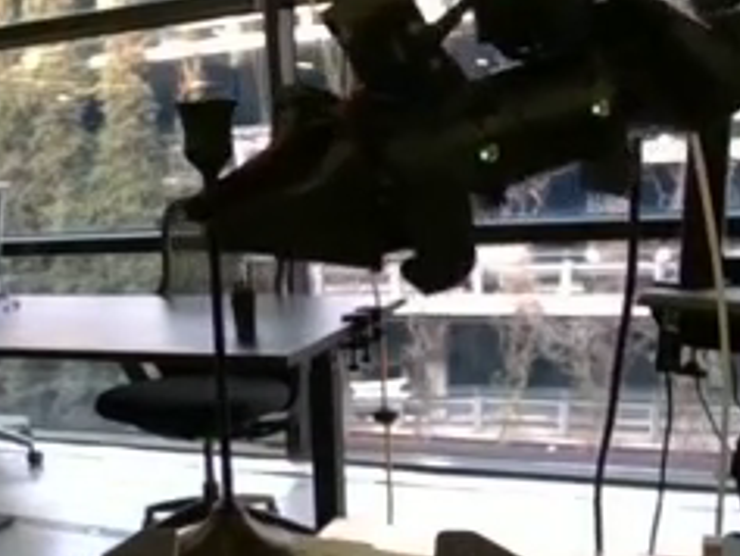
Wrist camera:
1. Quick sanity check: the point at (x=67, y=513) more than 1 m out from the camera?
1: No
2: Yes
2: Yes
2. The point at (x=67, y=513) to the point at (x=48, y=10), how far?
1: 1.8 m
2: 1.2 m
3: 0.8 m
1: 1.8 m
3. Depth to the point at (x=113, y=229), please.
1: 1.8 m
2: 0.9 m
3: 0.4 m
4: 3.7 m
4: 3.7 m
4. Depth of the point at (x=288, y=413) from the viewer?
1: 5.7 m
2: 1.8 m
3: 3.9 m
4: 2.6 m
4: 2.6 m
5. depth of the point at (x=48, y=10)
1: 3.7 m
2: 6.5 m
1: 3.7 m
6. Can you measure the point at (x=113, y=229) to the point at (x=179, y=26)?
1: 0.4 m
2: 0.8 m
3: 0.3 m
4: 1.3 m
2: 0.8 m
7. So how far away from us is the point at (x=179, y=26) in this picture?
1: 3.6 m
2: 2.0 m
1: 3.6 m
